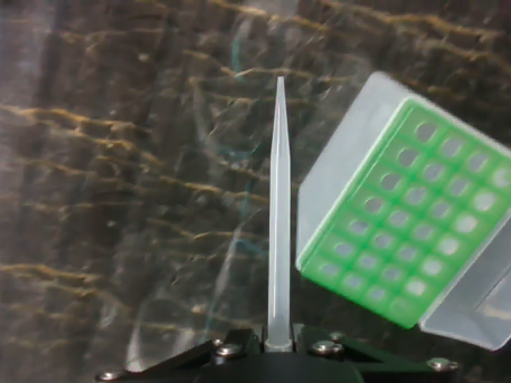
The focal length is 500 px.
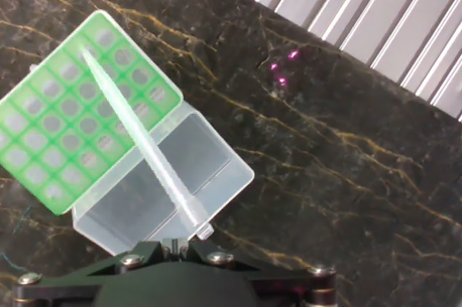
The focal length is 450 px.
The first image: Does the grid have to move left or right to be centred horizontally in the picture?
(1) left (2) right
1

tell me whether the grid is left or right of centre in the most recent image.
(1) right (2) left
2

